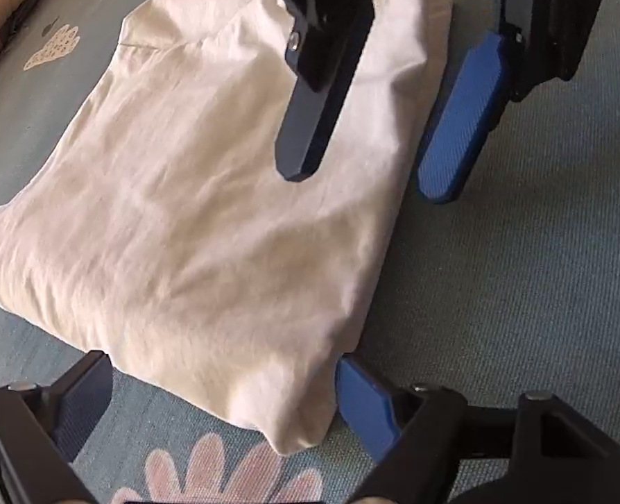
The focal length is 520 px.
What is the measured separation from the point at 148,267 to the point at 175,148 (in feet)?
0.234

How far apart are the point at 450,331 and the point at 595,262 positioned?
5.5 cm

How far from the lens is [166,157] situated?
248 millimetres

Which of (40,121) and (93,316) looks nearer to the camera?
(93,316)

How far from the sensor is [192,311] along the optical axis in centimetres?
18.5

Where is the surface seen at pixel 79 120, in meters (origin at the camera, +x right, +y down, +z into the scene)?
(-0.165, -0.096, 0.339)

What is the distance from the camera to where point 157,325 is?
18.9 centimetres

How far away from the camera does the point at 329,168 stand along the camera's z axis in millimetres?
206

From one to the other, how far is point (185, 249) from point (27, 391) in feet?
0.385

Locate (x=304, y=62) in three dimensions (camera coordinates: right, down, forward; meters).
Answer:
(0.000, -0.048, 0.124)

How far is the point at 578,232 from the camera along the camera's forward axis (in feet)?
0.520

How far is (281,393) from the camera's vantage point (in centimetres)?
16.5

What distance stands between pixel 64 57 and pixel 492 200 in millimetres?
490

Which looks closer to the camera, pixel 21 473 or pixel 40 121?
pixel 21 473

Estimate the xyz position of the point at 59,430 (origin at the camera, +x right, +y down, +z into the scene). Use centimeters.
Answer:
(-5.4, 4.0, 9.9)

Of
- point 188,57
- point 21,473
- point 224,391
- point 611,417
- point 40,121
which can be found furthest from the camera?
point 40,121

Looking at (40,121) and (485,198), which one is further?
(40,121)

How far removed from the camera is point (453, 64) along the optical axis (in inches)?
8.46

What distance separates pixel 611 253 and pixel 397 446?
114 mm

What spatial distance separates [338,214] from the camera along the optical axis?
190 millimetres

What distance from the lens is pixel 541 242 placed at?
0.164 meters

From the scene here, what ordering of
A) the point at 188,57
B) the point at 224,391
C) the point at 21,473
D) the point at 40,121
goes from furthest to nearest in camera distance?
the point at 40,121 > the point at 188,57 > the point at 224,391 > the point at 21,473

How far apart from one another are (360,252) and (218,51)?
0.164 m
